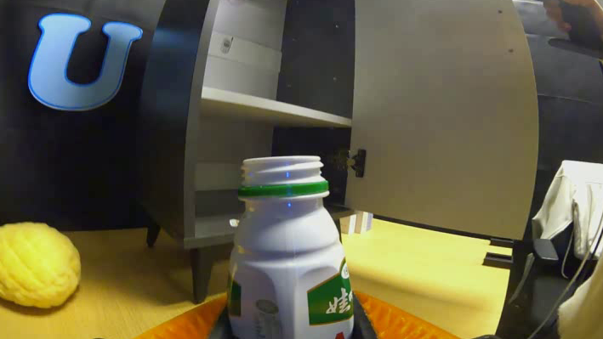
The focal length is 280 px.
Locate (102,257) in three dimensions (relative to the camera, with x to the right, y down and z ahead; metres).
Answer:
(-0.405, 0.208, 0.420)

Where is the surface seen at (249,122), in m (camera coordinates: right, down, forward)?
(-0.130, -0.133, 0.663)

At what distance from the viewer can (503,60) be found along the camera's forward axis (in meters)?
0.330

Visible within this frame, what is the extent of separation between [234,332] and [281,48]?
0.809 meters

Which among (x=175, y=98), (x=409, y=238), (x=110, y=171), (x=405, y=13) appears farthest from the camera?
(x=409, y=238)

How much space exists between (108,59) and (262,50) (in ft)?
1.437

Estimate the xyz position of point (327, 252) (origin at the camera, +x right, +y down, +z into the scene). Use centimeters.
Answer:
(1.0, 3.7, 10.1)

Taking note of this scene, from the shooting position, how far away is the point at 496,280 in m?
0.446

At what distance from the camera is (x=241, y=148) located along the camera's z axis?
0.672 m

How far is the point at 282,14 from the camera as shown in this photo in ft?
2.368

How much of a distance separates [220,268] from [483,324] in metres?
0.504

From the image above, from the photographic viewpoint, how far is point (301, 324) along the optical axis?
9.0 centimetres

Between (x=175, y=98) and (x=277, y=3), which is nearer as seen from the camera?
(x=175, y=98)

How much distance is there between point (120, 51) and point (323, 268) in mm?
794

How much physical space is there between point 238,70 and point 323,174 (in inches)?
14.75

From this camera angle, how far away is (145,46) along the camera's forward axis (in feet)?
1.968

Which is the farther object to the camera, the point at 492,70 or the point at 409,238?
the point at 409,238

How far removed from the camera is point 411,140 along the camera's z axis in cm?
47.0

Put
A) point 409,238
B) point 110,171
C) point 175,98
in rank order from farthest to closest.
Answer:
point 409,238
point 110,171
point 175,98

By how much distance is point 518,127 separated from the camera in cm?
32.7

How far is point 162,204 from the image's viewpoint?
36.2 cm

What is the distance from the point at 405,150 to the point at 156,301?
521 mm

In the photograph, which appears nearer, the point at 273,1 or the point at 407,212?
the point at 407,212
